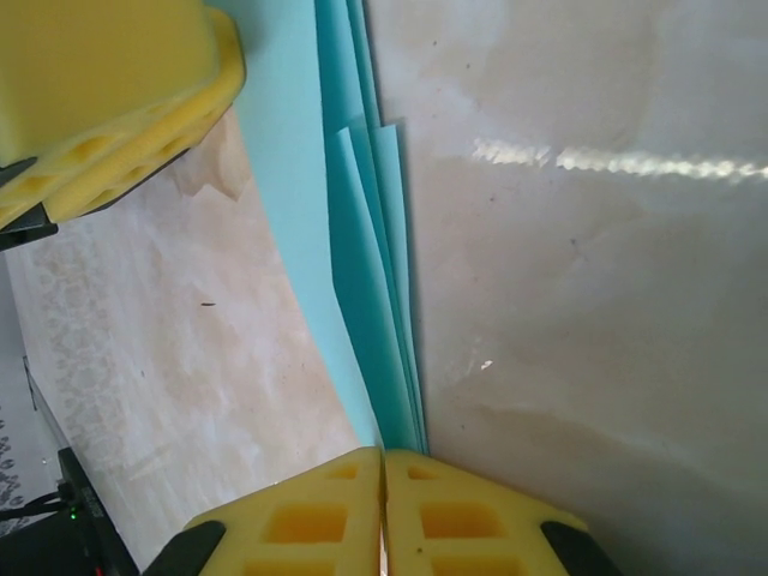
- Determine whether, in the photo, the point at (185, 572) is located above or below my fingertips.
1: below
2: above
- 1: below
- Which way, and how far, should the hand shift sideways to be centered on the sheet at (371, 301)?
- 0.3 centimeters to the left.
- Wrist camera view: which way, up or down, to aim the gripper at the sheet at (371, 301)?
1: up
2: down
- 1: up
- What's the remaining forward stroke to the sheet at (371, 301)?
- 0.9 centimeters.
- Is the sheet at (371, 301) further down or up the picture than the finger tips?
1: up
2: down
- 1: up
